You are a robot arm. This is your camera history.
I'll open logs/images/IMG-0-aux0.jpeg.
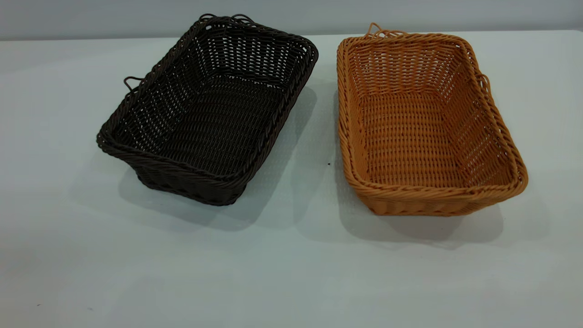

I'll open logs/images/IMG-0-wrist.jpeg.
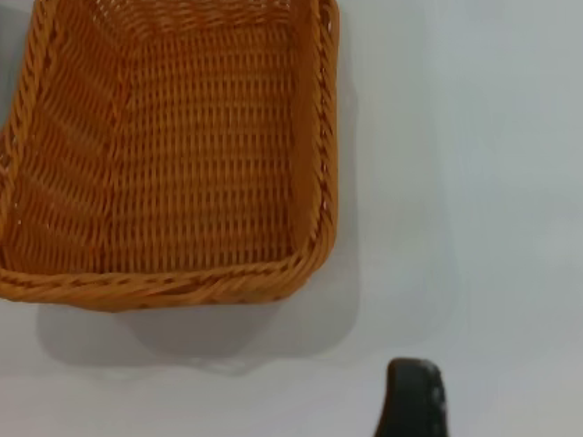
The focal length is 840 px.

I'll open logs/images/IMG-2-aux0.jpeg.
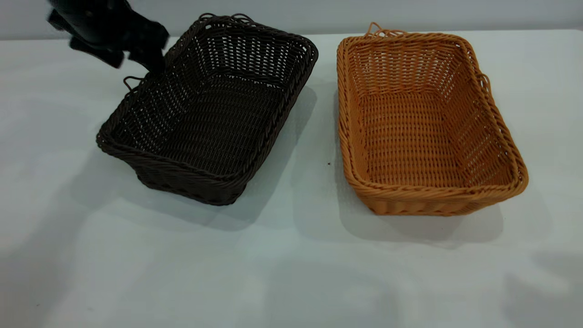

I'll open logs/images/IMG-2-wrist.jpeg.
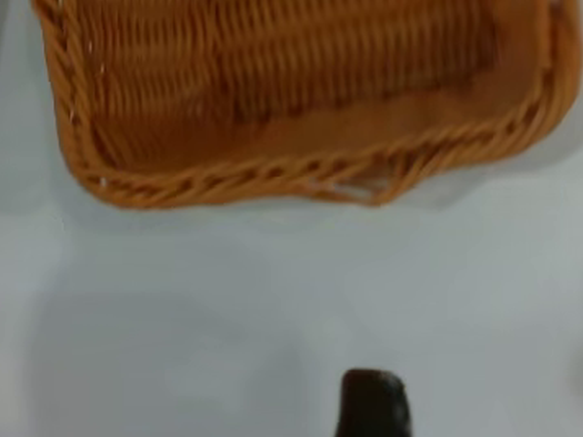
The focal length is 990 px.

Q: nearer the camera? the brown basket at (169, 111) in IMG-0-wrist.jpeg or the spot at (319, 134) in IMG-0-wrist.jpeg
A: The spot at (319, 134) in IMG-0-wrist.jpeg is closer.
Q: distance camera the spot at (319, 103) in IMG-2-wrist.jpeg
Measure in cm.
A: That's 44.0 centimetres.
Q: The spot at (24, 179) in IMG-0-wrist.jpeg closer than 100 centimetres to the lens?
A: Yes
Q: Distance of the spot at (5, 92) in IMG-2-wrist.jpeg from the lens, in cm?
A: Around 50.0 centimetres.
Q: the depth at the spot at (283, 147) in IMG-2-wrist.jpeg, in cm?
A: Roughly 38.6 centimetres.
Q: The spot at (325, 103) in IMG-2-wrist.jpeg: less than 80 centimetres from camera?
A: Yes
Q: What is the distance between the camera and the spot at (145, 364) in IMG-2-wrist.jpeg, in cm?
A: About 47.6 centimetres.
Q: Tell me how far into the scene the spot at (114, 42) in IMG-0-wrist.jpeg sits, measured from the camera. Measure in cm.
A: The depth is 64.1 centimetres.
